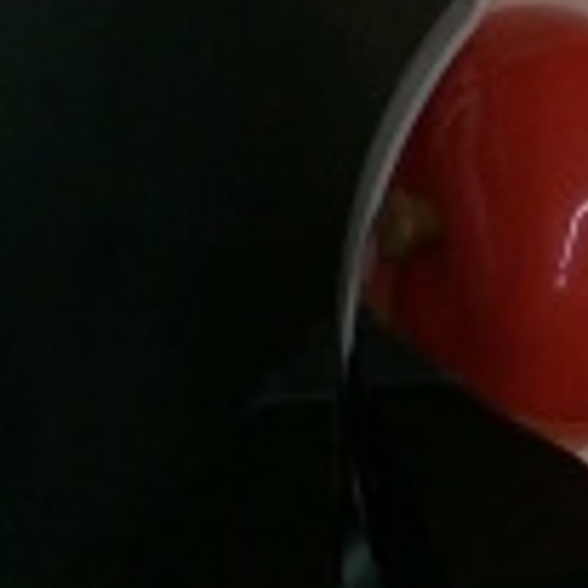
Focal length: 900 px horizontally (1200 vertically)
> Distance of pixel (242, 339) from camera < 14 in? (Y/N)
Y.
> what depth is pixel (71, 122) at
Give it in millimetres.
189 mm.
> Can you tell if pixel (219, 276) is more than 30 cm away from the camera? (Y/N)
N.
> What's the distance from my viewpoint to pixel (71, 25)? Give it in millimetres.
185 mm.
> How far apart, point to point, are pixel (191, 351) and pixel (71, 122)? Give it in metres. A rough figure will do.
0.05 m.
